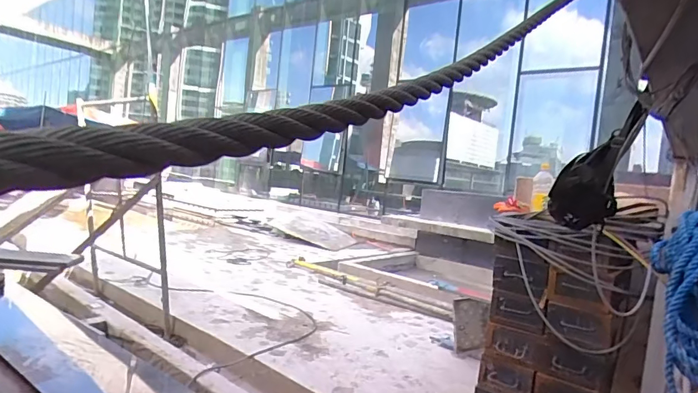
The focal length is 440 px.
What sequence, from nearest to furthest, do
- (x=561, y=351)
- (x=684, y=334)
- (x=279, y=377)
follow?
(x=684, y=334) → (x=561, y=351) → (x=279, y=377)

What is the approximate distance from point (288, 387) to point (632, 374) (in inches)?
66.64

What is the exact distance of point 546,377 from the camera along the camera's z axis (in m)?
1.74

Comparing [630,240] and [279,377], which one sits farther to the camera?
[279,377]

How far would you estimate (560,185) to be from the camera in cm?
131.4

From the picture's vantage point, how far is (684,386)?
1.44m

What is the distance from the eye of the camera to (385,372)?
8.953 ft

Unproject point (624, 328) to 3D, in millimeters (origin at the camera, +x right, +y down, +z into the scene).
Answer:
(1032, 496, 1651)

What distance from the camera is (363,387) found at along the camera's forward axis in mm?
2486

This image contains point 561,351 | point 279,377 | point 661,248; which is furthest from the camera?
point 279,377

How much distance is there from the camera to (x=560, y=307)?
1.70m

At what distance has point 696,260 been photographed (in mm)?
1404

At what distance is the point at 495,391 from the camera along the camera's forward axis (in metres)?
1.84

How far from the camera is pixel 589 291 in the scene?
166.0cm

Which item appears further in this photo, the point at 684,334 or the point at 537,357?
the point at 537,357

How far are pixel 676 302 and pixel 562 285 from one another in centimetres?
38.4

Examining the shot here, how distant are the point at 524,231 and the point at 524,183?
34.56 inches

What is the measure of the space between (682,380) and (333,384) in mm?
1648

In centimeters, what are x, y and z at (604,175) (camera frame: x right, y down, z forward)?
(72.2, -5.9, 124.6)

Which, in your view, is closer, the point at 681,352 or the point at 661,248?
the point at 681,352

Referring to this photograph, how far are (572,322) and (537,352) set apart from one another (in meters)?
0.19

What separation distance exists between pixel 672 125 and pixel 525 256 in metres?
1.28

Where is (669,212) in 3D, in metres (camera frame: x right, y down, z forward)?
(1.259, 0.062, 1.728)
